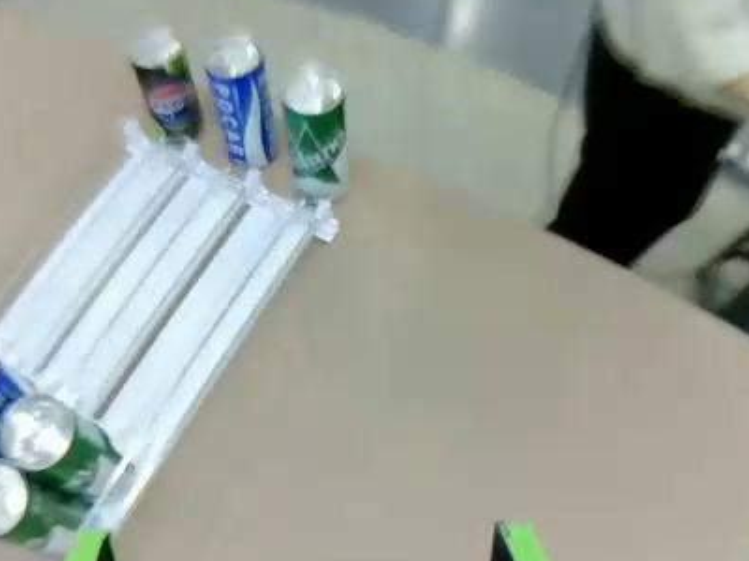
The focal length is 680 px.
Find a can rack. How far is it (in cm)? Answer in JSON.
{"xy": [141, 303], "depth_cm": 59.9}
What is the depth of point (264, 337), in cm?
58.4
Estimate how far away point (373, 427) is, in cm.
54.5
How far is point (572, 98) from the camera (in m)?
1.815
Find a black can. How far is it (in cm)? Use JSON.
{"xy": [161, 64], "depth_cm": 57.7}
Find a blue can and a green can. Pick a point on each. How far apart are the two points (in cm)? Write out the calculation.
Blue can: at (236, 73), depth ≈ 53.9 cm
Green can: at (315, 126), depth ≈ 53.6 cm
Offset across the image ≈ 8.1 cm
Depth offset = 53.9 - 53.6 = 0.3 cm
Distance = √(offset across the image² + depth offset²) = √(8.1² + 0.3²) = 8.1 cm
